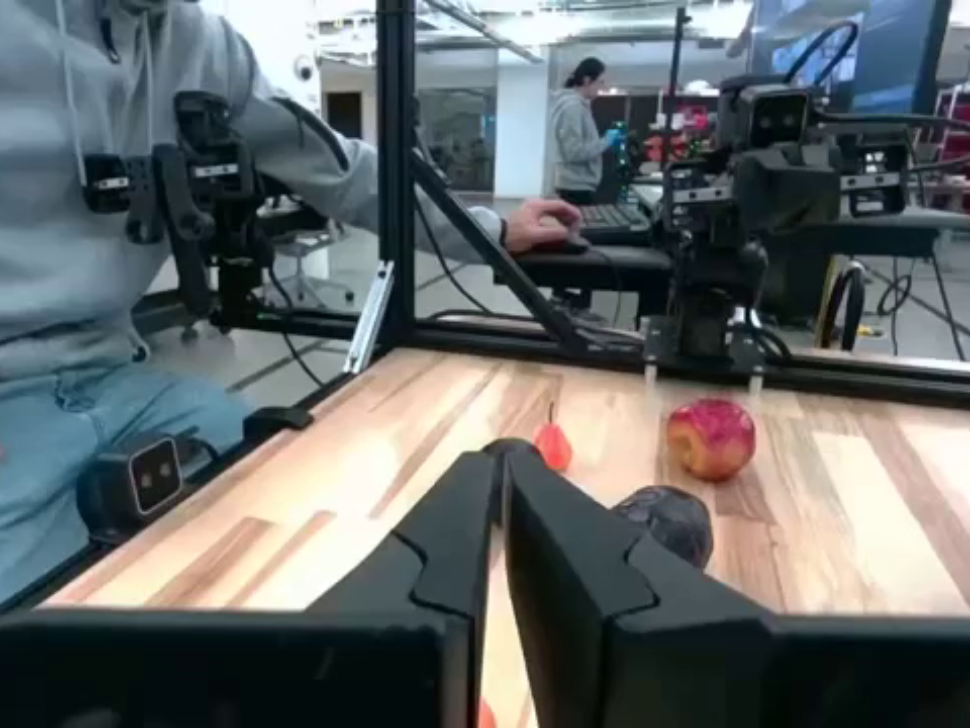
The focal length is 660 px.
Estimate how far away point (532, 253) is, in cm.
112.2
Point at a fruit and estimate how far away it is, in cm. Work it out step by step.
Position in the image: (710, 433)
Edges: (710, 399), (710, 480)
Size in pixels = 480 - 399 = 81 px
True size ≈ 6.1 cm
Depth = focal length · true size / size in pixels = 660 · 6.1 / 81 = 49.7 cm
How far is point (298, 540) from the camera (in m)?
0.425
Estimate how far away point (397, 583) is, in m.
0.063
